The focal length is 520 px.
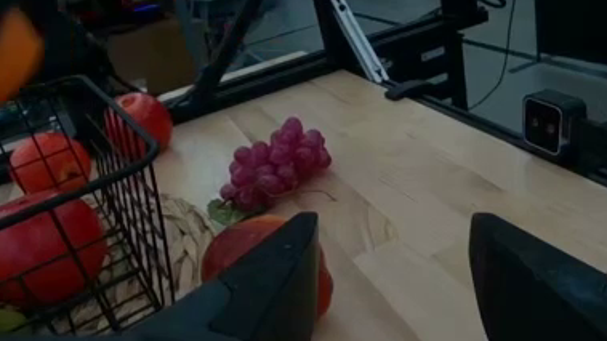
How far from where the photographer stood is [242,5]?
0.741 m

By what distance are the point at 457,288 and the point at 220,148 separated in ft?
1.244

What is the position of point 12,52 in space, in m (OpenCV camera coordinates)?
(-0.144, -0.059, 0.270)

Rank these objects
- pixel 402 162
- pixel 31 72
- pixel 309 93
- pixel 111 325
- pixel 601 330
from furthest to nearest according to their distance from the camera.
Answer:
1. pixel 309 93
2. pixel 402 162
3. pixel 111 325
4. pixel 31 72
5. pixel 601 330

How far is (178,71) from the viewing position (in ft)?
9.998

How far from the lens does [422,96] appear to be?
643mm

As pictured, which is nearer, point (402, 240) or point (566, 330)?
point (566, 330)

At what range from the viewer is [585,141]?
0.403m

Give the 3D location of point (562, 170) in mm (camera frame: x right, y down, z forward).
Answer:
(221, 0, 422)

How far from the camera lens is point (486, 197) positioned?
0.419 metres

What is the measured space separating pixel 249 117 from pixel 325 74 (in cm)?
16.4

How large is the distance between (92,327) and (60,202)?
0.157 metres

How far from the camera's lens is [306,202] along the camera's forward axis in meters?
0.483

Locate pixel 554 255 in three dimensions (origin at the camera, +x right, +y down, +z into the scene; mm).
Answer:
(41, 14, 81)

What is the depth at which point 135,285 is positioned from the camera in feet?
1.429

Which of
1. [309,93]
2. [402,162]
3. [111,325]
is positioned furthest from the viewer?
[309,93]

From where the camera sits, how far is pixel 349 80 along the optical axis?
762 mm

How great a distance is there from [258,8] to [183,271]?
0.448 m

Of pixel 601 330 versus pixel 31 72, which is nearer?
pixel 601 330

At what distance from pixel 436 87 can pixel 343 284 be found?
547mm

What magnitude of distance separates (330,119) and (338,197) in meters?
0.191

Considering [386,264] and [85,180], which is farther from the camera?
[85,180]

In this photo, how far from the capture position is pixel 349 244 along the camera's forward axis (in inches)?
16.56
